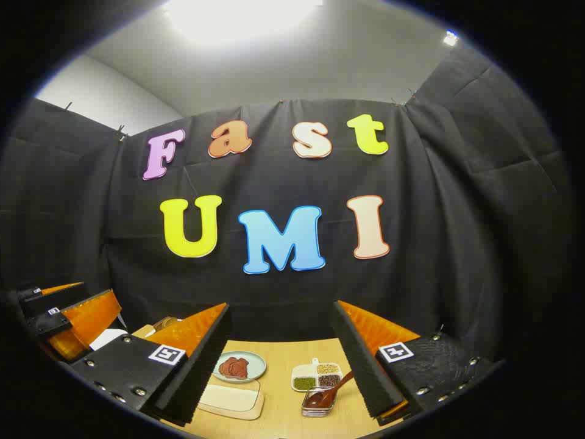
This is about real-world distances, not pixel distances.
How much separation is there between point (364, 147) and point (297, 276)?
2.474ft

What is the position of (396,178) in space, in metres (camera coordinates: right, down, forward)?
(0.505, -0.226, 0.836)

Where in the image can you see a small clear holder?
[319, 405]

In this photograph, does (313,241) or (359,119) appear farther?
(359,119)

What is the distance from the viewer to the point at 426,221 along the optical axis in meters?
0.749

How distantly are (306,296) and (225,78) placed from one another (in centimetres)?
239.7

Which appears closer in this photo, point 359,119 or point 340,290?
point 340,290

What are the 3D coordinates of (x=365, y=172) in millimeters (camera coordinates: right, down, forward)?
(341, -245, 847)

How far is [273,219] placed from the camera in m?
0.793

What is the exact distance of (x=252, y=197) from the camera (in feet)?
2.639

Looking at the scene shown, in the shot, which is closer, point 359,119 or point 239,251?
point 239,251

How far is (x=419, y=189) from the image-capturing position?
785mm

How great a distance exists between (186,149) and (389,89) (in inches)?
91.60

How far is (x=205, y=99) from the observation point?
1803mm

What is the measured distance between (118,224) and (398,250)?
1390 mm

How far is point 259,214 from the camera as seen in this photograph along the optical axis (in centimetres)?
79.5

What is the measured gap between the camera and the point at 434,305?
2.112ft

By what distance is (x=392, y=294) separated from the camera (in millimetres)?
746
